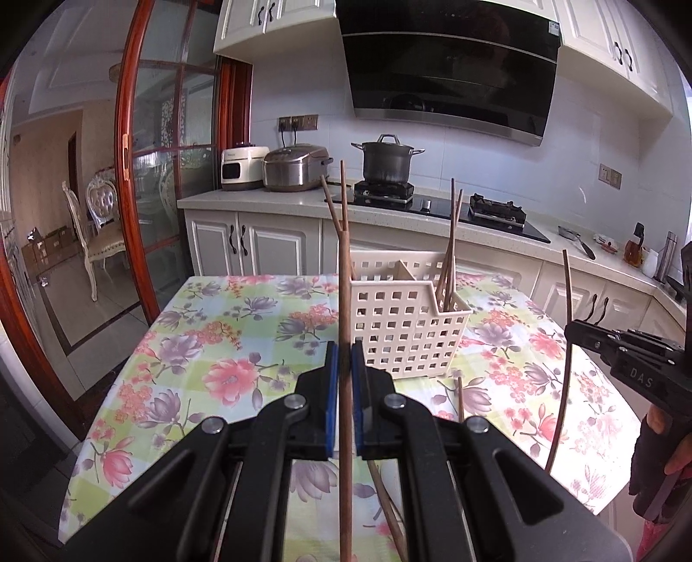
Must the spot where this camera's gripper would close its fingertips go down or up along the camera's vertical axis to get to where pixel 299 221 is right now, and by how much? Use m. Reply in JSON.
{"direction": "up", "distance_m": 0.257}

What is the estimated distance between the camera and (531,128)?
0.811m

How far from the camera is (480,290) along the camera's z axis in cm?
57.3

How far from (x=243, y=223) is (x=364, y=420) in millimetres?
1070

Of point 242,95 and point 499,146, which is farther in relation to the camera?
point 242,95

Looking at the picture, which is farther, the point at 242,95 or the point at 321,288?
the point at 242,95

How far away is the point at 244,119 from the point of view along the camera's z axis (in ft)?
4.439

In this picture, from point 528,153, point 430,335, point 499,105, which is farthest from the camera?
point 528,153

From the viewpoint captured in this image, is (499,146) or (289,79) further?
(289,79)

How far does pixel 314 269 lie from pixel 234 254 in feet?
1.316

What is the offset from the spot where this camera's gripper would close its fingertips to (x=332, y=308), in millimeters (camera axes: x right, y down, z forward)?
(-22, 7, 351)

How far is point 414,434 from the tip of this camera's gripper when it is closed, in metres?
0.073

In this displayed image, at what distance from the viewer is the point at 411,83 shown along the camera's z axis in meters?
0.886

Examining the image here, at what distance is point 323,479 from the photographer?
0.678ft

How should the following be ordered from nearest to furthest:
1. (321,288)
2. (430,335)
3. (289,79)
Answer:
(430,335), (321,288), (289,79)

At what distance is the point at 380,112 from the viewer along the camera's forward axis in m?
1.060

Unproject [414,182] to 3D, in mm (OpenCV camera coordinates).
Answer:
(353, -517, 1254)

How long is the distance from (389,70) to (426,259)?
3.390 feet

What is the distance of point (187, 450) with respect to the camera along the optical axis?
0.165 feet

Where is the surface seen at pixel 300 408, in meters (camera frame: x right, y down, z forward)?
(-0.013, 0.037, 0.072)

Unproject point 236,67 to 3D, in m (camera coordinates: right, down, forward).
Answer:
(-0.689, -1.384, 1.174)

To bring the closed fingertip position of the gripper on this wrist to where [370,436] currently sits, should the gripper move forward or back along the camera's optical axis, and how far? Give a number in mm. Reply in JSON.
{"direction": "back", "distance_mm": 66}

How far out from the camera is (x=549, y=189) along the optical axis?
3.245 feet

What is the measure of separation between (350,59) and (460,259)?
3.170 ft

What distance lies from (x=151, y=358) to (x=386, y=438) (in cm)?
40.6

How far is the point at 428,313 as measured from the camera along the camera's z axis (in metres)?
0.277

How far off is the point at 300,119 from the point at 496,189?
1121 millimetres
